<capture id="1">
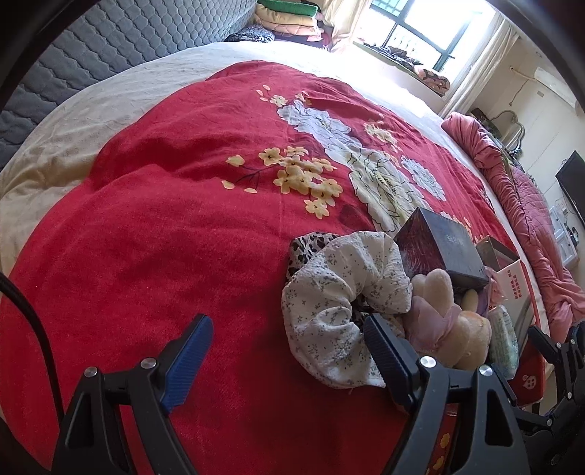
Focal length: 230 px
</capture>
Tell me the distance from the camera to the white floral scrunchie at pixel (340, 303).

Roughly 0.119 meters.

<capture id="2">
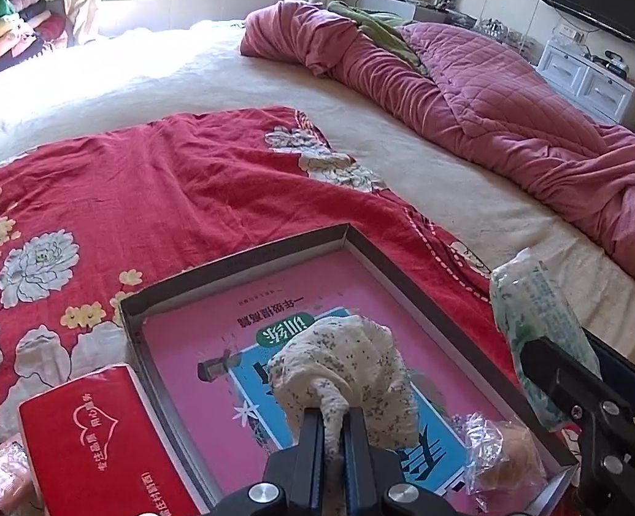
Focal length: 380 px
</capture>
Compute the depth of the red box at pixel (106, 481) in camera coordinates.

Roughly 0.121 meters.

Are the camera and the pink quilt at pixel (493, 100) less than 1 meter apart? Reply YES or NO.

YES.

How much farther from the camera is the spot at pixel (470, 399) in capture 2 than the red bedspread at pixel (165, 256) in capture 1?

0.141 meters.

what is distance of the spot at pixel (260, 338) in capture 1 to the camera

Roughly 0.129 meters.

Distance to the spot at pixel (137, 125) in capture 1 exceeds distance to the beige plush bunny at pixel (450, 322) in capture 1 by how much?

Roughly 0.063 meters.

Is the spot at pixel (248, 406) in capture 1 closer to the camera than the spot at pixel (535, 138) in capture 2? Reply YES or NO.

YES.

